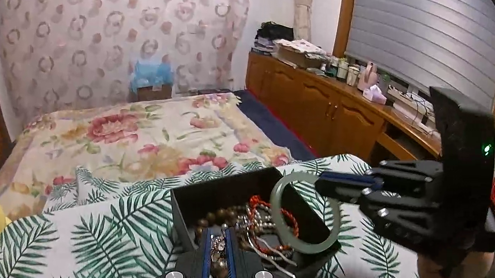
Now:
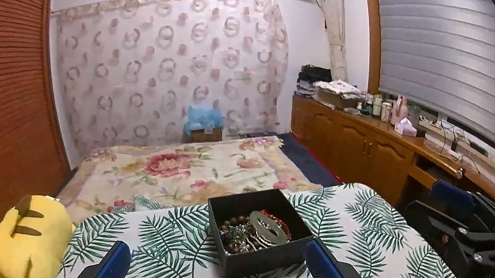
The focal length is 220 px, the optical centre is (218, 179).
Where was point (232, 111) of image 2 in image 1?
[182, 66]
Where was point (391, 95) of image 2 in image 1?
[357, 60]
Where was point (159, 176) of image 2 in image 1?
[102, 143]
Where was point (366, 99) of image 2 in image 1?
[331, 61]
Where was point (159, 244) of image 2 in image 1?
[103, 266]
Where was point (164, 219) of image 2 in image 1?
[105, 220]
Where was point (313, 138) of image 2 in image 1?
[270, 97]
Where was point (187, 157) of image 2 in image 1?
[133, 118]
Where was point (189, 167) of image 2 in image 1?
[136, 129]
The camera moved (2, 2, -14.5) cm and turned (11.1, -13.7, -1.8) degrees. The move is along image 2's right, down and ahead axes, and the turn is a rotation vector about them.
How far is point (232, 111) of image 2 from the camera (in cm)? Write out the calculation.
Same point in image 1: (182, 66)
Lens distortion: too large to triangulate
Depth by eye ~ 214.6 cm
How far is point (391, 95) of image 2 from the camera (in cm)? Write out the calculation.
Same point in image 1: (357, 60)
Lens distortion: too large to triangulate
Depth by eye ~ 137.5 cm
